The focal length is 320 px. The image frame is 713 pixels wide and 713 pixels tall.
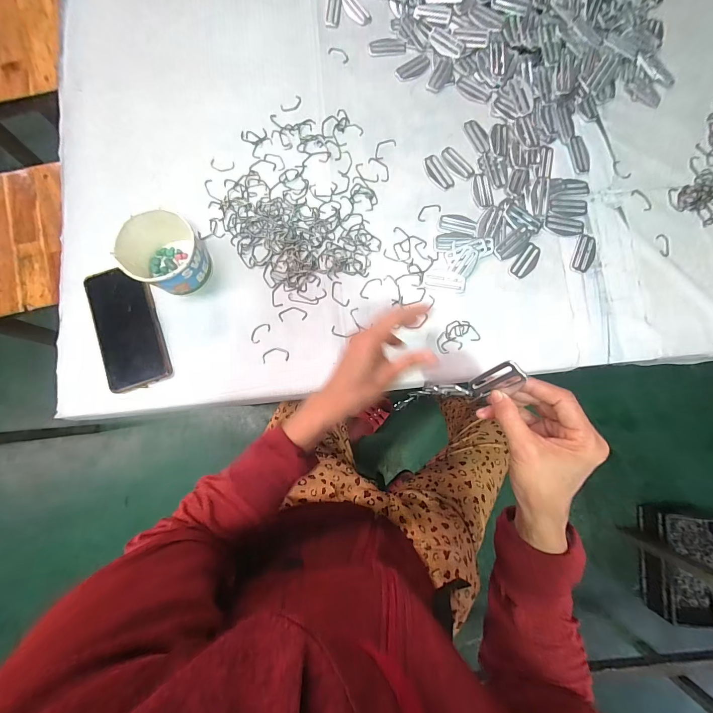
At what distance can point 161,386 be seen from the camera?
0.436 meters

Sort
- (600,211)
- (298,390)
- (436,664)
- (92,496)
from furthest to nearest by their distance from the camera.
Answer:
(92,496) > (600,211) > (298,390) > (436,664)

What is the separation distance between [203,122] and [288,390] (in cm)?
42.6

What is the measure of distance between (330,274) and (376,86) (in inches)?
12.53

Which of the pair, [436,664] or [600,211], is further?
[600,211]

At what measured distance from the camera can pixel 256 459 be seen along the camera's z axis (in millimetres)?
322

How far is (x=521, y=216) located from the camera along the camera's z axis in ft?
1.575

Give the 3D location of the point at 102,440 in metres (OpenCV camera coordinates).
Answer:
(-0.937, 0.310, 1.195)

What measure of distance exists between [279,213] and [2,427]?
1558 millimetres

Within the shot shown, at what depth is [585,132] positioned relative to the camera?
50.6 cm

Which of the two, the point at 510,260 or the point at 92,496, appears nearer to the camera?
the point at 510,260

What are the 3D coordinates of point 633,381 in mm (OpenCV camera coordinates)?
(1063, 97, 1242)

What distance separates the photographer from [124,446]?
120.4 centimetres

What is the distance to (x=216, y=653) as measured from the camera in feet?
0.442

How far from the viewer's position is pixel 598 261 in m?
0.479

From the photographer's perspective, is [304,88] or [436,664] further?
[304,88]

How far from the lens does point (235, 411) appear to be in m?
1.211

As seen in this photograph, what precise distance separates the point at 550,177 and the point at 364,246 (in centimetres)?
31.0

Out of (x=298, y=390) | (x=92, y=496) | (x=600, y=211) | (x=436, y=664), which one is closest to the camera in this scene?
(x=436, y=664)

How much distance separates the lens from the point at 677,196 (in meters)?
0.498

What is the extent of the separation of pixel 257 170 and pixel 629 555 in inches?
67.00

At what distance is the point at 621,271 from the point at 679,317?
0.101 metres

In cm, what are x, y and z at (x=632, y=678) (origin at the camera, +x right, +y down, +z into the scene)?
(110.6, 128.8, 129.8)
